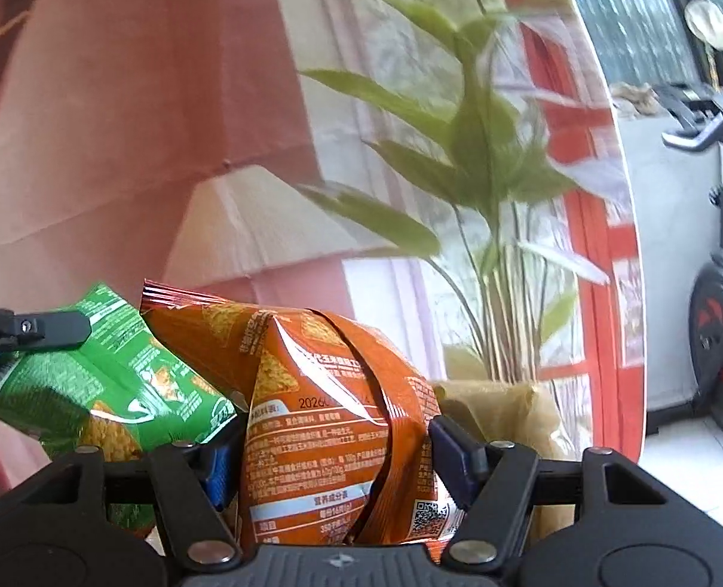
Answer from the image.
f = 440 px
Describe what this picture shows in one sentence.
A black robotic gripper is at an orange snack bag, with a green snack bag to the left and a printed backdrop of a leafy plant behind them.

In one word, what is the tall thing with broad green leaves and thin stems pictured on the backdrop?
Plant

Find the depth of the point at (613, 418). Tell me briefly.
Its depth is about 54.2cm.

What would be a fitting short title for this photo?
Snack bags at the gripper

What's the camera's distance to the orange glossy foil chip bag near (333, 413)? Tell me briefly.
Approximately 10.7cm.

